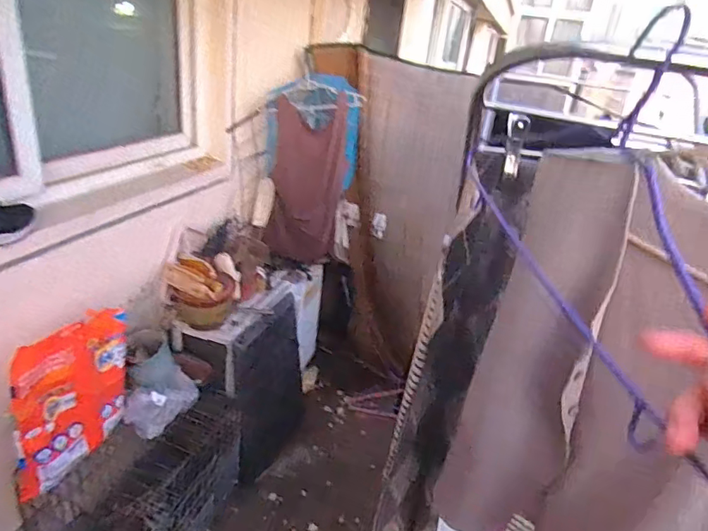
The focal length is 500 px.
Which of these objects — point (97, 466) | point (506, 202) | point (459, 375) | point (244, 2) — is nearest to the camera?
point (506, 202)

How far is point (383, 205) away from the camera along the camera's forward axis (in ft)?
7.05

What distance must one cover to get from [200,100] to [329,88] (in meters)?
0.48

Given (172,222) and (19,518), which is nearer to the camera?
(19,518)

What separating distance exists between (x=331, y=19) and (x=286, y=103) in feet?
2.14

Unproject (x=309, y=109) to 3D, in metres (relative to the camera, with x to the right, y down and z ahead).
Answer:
(-0.184, -0.642, 2.042)

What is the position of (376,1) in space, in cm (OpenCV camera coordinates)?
(11.6, -138.2, 261.2)

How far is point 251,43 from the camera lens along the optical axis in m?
1.72

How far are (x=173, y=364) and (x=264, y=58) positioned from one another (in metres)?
1.15

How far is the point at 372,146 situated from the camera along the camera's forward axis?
6.865ft

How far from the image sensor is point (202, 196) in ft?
5.59

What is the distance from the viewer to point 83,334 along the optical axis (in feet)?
3.83

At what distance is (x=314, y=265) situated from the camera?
2042mm

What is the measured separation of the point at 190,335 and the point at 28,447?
571mm

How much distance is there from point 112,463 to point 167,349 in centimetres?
40.8

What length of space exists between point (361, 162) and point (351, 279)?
0.58 m

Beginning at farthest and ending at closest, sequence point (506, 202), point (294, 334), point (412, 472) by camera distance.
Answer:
point (294, 334)
point (412, 472)
point (506, 202)

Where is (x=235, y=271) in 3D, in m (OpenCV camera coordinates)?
(-0.386, 0.020, 1.611)

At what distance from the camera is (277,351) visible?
6.148 ft

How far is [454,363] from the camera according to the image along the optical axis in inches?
35.15

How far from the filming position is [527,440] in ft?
2.31

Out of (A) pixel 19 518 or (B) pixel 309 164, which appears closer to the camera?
(A) pixel 19 518

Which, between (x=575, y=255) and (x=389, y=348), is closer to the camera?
(x=575, y=255)
